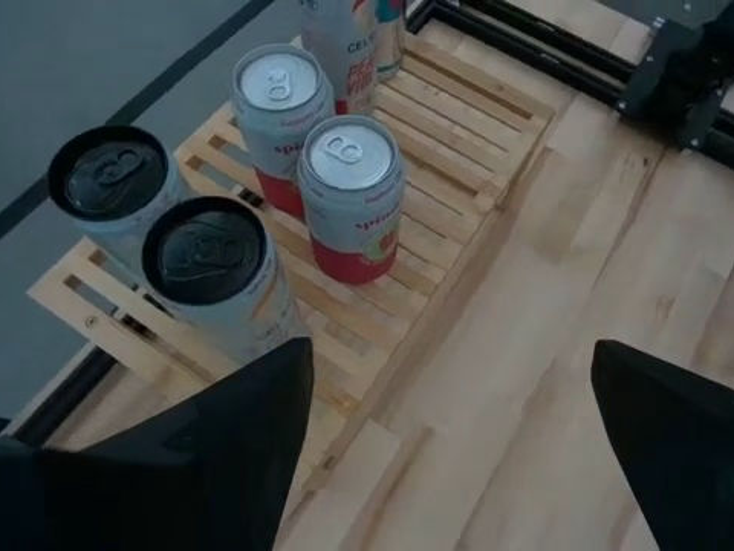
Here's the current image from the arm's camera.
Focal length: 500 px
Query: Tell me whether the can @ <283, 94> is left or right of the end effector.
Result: Left.
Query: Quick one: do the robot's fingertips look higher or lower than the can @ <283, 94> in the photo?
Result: Lower.
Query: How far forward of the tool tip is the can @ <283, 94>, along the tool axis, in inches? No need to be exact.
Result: Approximately 9 in.
